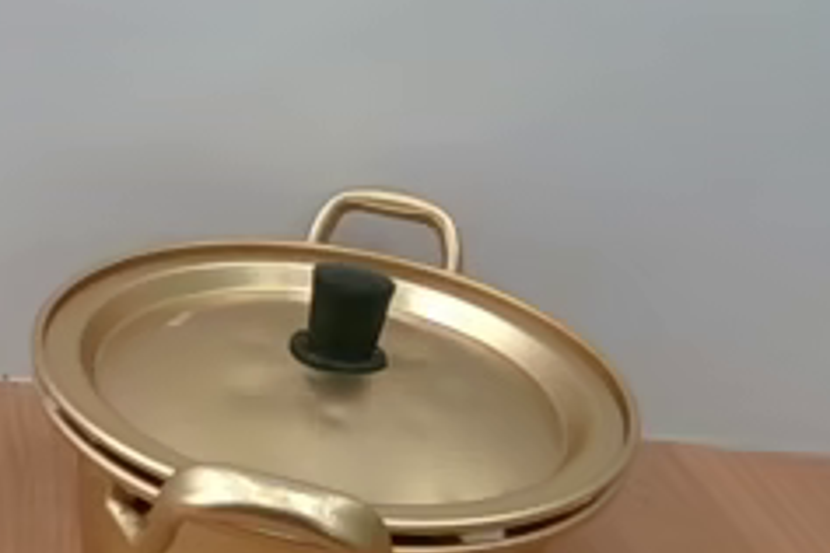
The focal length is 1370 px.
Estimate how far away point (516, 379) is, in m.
0.404
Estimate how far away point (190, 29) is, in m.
0.452
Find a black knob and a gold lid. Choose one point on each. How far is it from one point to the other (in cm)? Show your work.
Black knob: at (348, 306), depth: about 36.9 cm
Gold lid: at (488, 428), depth: about 36.5 cm
Offset across the image: about 5.0 cm
Depth offset = 36.9 - 36.5 = 0.4 cm
Total distance = sqrt(offset across the image^2 + depth offset^2) = sqrt(5.0^2 + 0.4^2) = 5.0 cm
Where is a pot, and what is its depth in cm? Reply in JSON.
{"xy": [341, 446], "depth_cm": 34.2}
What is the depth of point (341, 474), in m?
0.332
